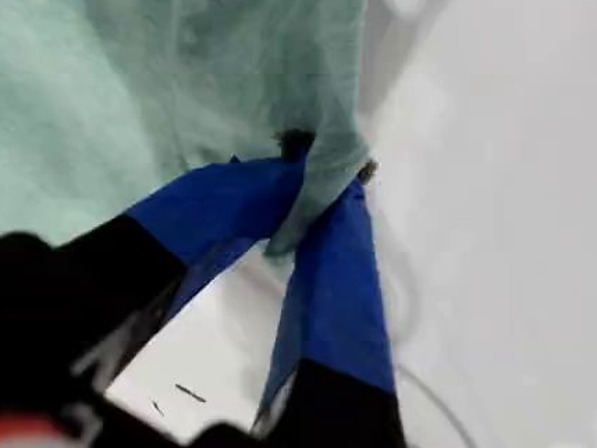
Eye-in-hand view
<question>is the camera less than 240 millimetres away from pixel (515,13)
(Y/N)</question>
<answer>Y</answer>
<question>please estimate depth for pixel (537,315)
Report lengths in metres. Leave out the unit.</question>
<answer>0.246</answer>
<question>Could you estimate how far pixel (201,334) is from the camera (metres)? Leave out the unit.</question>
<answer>0.309</answer>
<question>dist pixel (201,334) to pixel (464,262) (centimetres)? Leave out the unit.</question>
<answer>12.8</answer>
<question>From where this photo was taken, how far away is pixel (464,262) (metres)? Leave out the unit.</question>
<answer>0.241</answer>
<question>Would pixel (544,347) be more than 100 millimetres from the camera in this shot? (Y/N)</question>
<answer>Y</answer>
